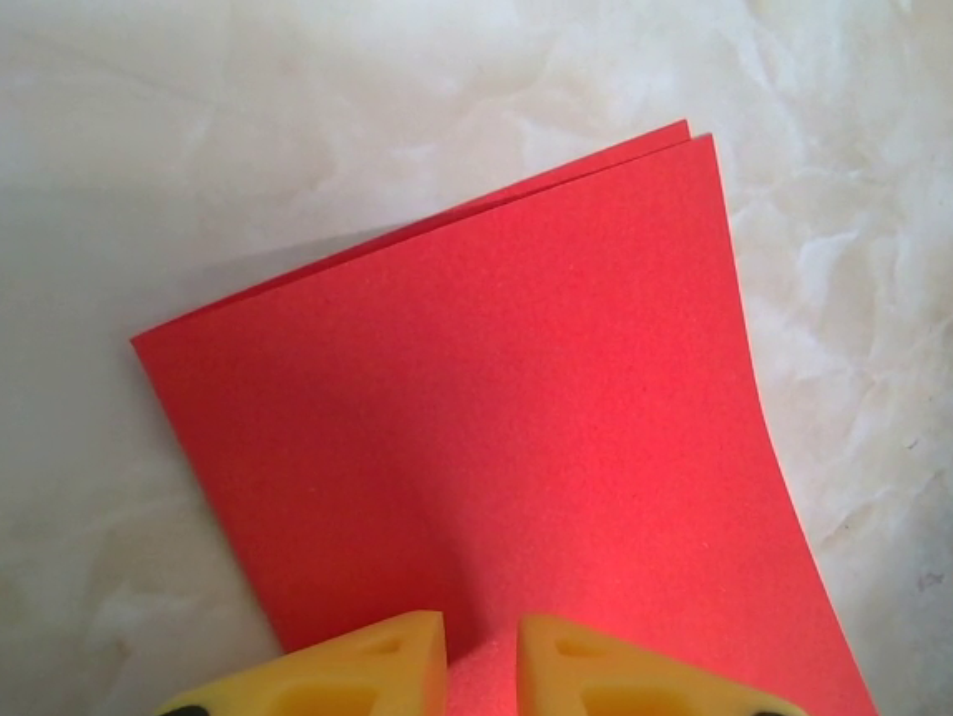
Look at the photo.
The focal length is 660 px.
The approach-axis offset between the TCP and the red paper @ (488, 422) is 0.6 in.
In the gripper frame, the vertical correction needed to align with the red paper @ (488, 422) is 1.1 in up.
